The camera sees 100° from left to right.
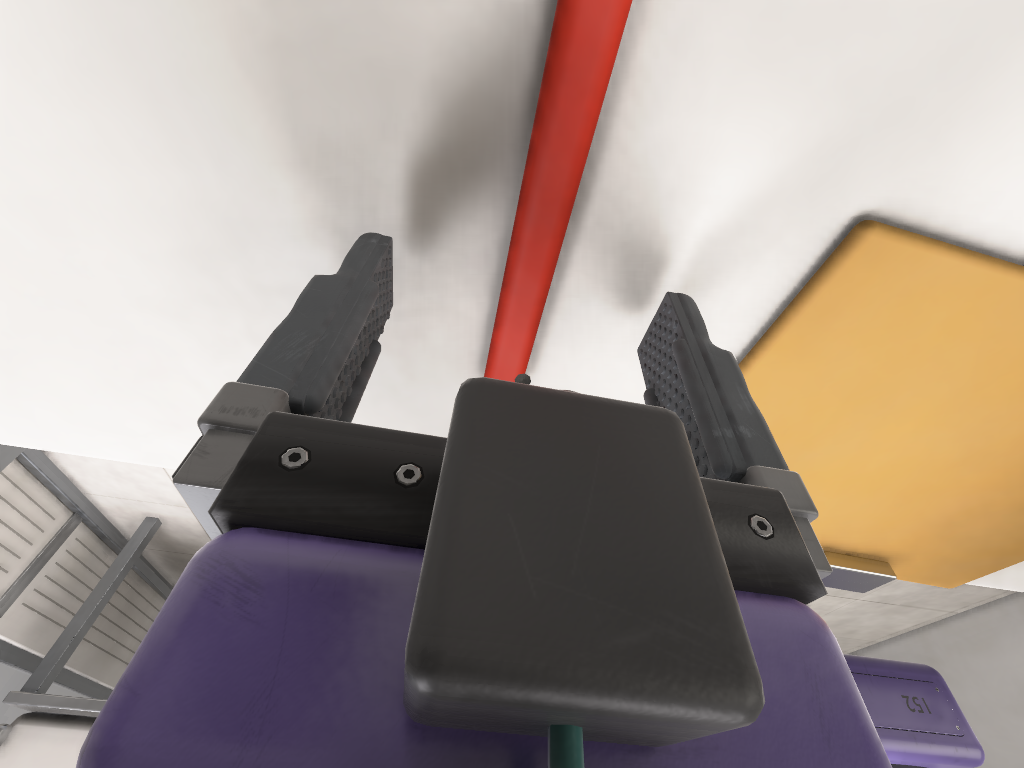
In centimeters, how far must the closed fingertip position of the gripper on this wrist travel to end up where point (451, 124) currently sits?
5.9

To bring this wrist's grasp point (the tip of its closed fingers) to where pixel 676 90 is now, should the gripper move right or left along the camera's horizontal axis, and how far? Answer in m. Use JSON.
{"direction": "right", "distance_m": 0.043}

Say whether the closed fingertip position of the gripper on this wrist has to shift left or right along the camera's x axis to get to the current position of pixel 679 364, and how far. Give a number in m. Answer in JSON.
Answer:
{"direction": "right", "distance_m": 0.044}

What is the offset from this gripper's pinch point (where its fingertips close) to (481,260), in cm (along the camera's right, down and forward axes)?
(-1.7, -1.7, 1.0)

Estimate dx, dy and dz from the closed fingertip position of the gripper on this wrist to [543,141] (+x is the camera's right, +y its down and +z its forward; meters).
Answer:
(0.004, -0.039, -0.031)

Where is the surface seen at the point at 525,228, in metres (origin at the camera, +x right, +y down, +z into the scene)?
(0.004, -0.051, 0.142)

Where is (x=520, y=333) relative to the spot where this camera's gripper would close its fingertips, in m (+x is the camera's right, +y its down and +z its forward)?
(-0.002, 0.011, 0.016)

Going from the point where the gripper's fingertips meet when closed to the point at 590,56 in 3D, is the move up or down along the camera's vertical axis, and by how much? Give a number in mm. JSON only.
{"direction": "up", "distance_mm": 52}

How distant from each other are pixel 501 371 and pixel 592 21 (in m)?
0.12

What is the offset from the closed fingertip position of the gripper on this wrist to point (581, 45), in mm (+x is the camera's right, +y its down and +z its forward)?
(12, -54, -47)

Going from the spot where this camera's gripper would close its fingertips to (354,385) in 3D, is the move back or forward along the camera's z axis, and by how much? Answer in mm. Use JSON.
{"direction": "back", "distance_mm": 33}

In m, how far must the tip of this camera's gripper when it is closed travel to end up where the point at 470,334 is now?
0.04

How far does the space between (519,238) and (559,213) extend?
16 millimetres

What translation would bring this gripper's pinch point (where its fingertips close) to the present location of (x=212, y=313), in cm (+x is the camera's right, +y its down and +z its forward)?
(-13.8, 0.0, 3.5)

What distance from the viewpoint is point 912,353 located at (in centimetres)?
17.5

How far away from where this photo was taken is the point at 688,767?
49mm

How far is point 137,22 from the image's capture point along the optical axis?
12.0 centimetres

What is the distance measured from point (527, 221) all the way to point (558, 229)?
1.1cm

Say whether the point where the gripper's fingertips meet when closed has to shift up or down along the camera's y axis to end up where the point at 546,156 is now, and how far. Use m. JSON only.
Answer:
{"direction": "up", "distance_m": 0.036}

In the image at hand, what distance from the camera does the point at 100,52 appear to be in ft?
0.41
